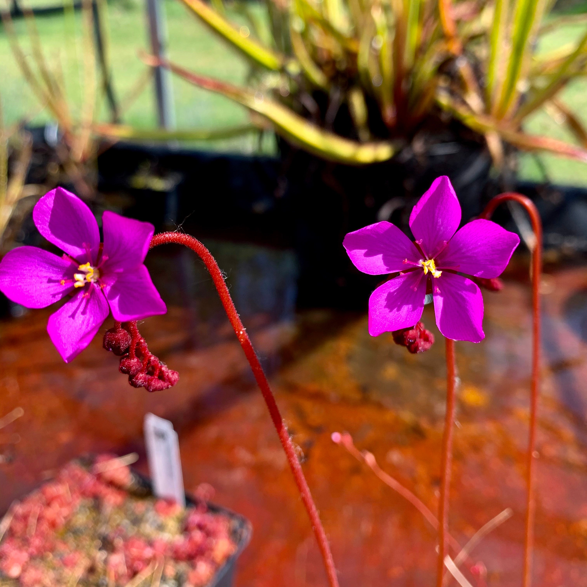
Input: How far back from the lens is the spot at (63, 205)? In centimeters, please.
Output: 11.2 centimeters
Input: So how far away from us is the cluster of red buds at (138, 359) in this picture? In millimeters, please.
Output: 116 millimeters
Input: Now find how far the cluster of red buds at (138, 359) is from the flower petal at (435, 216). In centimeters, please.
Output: 4.8 centimeters
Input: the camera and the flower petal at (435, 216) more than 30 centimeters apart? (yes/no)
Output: no
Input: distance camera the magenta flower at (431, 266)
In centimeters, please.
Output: 11.3 centimeters
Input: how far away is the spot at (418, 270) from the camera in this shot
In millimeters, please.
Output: 116 millimeters
